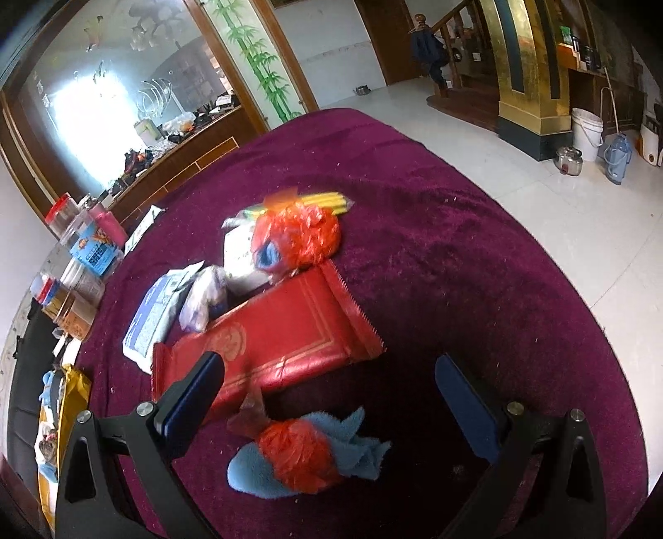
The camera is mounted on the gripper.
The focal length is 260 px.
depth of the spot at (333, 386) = 133 mm
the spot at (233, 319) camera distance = 164 mm
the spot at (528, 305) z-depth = 112 mm
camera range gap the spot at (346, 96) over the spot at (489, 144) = 1988 mm
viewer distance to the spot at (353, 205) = 230 mm
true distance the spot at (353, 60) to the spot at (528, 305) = 4634 mm
